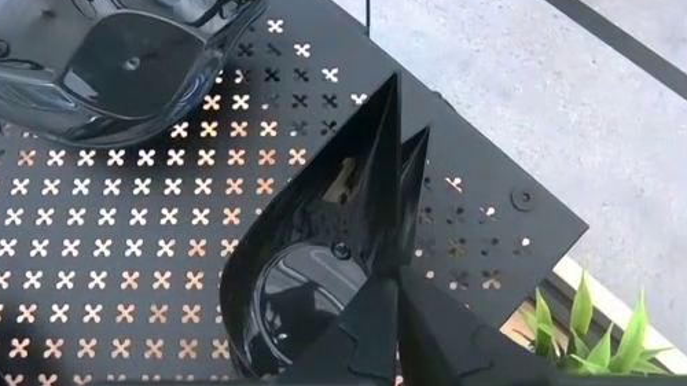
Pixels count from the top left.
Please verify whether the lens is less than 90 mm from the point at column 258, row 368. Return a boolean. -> False
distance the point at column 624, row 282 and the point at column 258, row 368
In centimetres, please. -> 119.6 cm
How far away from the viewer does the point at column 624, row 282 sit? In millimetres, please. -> 1071 mm
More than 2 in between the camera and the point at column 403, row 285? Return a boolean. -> True
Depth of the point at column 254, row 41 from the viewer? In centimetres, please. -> 17.9 cm
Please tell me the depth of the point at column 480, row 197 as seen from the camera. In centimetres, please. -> 15.9 cm
